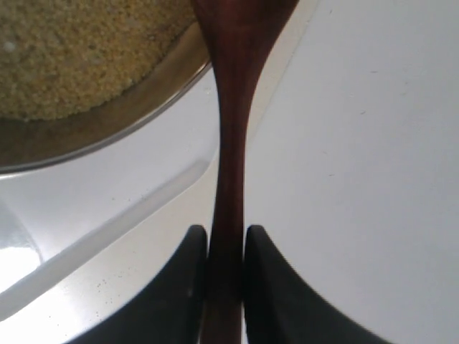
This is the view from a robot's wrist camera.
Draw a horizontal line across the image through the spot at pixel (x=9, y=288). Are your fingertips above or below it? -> Above.
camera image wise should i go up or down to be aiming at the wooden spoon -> Up.
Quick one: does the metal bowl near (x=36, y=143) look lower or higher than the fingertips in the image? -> Higher.
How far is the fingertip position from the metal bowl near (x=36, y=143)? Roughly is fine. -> 7 cm.
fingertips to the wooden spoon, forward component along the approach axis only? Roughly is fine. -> 2 cm.
